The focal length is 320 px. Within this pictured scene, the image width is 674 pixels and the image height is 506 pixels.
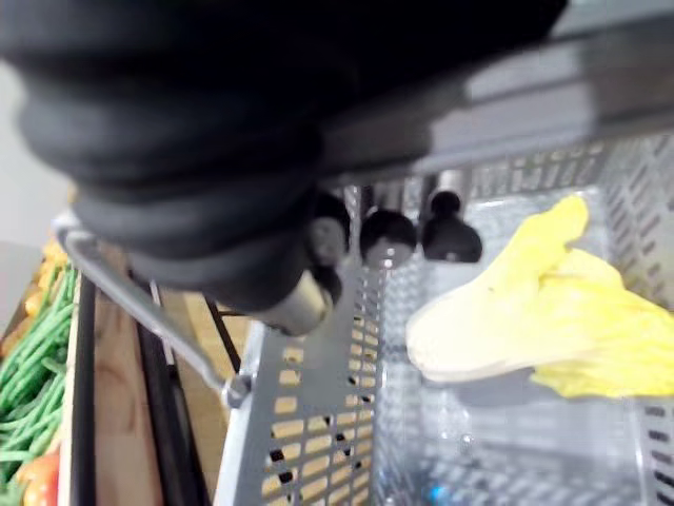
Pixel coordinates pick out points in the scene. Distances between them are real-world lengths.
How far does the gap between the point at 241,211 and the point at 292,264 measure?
0.021 metres

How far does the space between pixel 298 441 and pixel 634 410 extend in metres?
0.234

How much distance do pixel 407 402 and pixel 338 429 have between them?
0.267 ft

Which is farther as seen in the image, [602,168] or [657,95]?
[602,168]

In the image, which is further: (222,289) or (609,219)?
(609,219)

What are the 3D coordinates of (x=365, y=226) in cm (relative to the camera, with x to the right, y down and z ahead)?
(1.2, -1.3, 10.4)

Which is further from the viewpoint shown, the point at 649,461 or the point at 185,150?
the point at 649,461

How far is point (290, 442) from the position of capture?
190 millimetres

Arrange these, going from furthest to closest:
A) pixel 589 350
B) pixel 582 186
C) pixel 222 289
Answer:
pixel 582 186 → pixel 589 350 → pixel 222 289

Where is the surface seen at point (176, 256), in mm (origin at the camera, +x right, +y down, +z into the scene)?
(-29, -2, 61)

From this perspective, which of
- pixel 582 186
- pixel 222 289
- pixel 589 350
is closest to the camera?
pixel 222 289

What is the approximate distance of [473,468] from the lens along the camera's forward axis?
254mm

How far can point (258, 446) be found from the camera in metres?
0.165

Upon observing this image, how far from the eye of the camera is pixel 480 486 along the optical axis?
0.248 metres

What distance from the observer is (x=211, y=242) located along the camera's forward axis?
0.059 metres

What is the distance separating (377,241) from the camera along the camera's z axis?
100 millimetres

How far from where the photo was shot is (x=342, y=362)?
0.255 m

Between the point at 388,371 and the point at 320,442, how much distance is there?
9.8 cm

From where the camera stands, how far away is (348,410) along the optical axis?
258mm

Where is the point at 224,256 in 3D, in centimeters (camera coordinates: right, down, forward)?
(-2.0, -0.2, 6.3)

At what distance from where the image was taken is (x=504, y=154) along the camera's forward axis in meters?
0.064

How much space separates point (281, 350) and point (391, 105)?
6.08 inches

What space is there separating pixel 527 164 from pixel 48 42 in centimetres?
30.9
